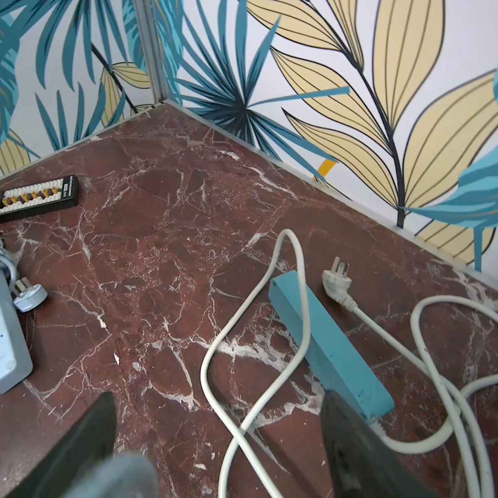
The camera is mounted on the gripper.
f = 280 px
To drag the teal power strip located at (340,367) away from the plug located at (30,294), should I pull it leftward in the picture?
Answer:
no
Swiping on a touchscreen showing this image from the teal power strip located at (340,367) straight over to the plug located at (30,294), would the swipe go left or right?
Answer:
left
